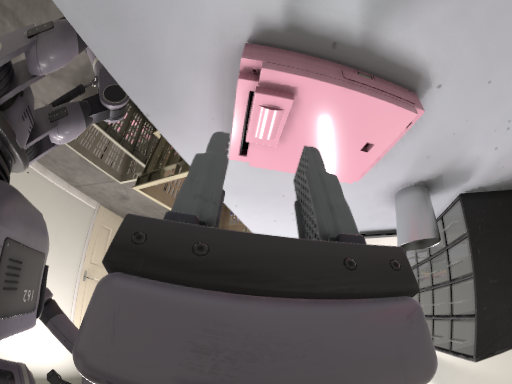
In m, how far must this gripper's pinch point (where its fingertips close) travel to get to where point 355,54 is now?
0.116

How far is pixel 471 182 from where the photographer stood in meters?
0.288

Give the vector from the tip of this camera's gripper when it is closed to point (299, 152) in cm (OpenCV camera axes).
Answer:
(3.8, -1.7, 8.0)

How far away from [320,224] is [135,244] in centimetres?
6.8

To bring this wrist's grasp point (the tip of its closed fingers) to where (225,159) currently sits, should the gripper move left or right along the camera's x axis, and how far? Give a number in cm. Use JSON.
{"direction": "left", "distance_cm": 2.0}

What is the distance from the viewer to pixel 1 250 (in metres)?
0.218

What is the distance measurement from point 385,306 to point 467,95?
243 mm

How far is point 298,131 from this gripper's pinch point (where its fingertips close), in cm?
7.0

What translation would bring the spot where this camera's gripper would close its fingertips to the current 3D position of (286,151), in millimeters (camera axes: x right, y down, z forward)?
(25, -18, 81)

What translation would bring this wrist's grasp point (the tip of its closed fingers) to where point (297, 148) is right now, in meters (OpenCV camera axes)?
(0.035, -0.020, 0.075)

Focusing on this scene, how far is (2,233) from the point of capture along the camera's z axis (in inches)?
8.69

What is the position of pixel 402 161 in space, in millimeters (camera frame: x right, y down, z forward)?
(194, -40, 274)

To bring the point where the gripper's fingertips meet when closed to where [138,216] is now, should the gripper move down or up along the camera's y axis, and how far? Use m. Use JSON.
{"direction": "down", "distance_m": 0.029}

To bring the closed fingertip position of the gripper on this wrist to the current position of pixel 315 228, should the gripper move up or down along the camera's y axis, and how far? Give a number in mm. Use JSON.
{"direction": "down", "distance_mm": 38}

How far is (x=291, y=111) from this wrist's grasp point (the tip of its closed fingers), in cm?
5.9

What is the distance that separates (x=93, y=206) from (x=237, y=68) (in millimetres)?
3322

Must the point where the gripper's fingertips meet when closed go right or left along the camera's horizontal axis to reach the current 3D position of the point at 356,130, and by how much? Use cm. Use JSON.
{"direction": "right", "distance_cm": 8.4}

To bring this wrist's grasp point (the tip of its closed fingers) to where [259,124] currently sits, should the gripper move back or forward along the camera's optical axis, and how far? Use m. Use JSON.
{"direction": "forward", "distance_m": 0.036}

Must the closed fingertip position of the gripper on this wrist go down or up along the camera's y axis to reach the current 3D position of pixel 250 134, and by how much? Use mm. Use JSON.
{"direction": "up", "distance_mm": 28}

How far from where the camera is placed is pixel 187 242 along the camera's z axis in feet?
0.204
